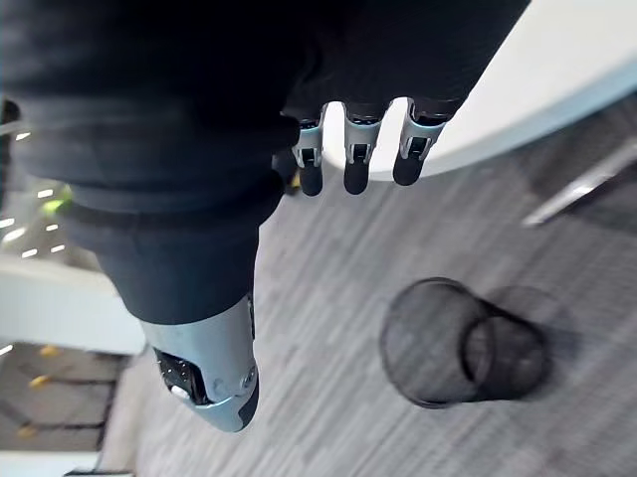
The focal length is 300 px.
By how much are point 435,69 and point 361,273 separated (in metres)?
1.013

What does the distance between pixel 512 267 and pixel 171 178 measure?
793mm

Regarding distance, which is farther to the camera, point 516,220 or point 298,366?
point 298,366

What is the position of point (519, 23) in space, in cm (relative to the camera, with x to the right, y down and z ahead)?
(11.5, -12.6, 16.5)

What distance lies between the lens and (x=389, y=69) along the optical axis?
6.1cm

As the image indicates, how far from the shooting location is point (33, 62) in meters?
0.036

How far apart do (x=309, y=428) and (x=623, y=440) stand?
82.8 cm

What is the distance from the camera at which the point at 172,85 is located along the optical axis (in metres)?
0.041

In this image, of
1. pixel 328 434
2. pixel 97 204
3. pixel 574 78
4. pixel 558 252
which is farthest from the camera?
pixel 328 434

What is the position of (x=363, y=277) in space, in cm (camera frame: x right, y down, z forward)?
(18.2, 9.7, 104.7)

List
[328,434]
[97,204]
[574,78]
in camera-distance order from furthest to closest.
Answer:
[328,434], [574,78], [97,204]

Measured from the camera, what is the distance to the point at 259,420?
4.215ft

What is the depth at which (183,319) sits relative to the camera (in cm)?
6.7

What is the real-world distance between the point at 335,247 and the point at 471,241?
0.558m

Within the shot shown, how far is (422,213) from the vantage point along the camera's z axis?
0.916 metres

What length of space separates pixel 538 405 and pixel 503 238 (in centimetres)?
35.4

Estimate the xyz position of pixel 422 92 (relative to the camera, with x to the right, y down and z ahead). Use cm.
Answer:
(2.6, -3.7, 7.0)

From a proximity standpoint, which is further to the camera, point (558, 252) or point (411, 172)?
point (558, 252)

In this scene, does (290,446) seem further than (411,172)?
Yes

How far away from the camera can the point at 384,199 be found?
1081 mm

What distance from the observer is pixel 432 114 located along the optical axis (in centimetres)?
10.8

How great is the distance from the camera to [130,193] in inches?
1.94

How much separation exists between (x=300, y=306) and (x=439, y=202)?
721 mm
